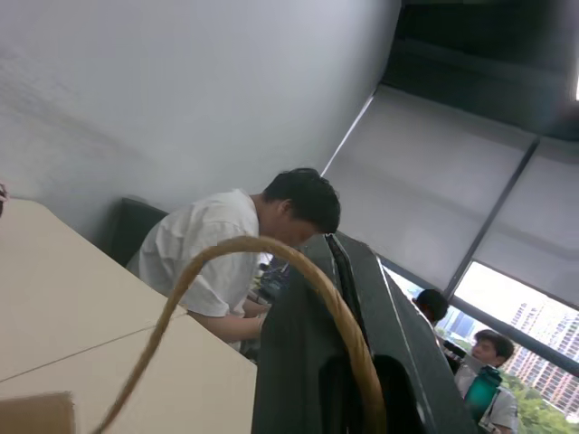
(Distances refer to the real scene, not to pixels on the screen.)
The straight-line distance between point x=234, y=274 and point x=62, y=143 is 458 mm.
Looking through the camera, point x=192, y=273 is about 105 mm away.
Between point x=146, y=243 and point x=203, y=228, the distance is 156 mm.
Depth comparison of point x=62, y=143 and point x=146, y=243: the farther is point x=146, y=243.
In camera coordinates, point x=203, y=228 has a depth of 830 mm.
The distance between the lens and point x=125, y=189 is 952 mm.
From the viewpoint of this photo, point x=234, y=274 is 844 mm away.
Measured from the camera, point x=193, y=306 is 811 mm away.
